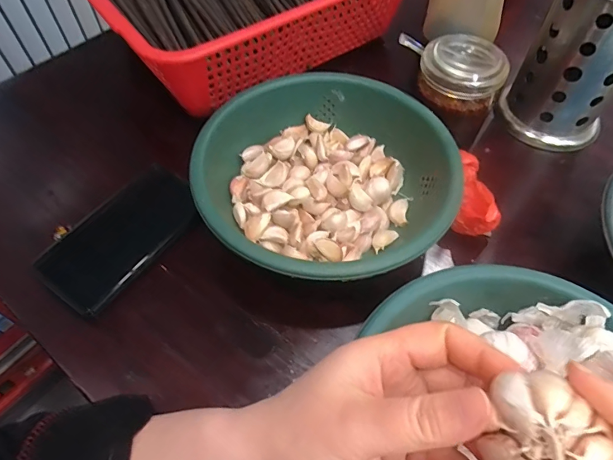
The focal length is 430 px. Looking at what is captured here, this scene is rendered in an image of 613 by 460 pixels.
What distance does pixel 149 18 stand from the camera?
489 millimetres

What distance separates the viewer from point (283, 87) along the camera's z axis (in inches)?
16.50

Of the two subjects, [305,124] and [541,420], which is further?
[305,124]

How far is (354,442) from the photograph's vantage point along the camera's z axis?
173 millimetres

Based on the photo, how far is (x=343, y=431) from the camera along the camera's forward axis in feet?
0.57

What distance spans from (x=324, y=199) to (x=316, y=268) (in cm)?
9.6

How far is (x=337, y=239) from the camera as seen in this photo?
38.7 centimetres

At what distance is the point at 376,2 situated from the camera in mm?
498

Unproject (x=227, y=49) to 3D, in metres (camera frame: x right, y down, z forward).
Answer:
(-0.076, -0.174, 0.413)

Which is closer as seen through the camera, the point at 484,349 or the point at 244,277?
the point at 484,349

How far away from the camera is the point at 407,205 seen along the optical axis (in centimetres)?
41.0

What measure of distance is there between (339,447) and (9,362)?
98.3cm

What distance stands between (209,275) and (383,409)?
0.26 metres

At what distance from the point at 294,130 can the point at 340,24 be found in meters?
0.15

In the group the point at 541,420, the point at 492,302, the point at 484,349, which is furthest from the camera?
the point at 492,302

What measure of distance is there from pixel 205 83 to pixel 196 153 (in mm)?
109

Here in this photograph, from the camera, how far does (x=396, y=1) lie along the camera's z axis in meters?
0.53

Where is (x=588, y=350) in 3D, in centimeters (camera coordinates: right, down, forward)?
(16.8, 7.2, 25.5)

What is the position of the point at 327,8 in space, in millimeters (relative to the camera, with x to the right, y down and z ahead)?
(23, -235, 454)

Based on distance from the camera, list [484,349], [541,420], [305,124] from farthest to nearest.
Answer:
[305,124]
[484,349]
[541,420]

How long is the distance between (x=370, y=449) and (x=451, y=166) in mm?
260

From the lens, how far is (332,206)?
0.41m

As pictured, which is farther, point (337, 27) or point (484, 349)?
point (337, 27)
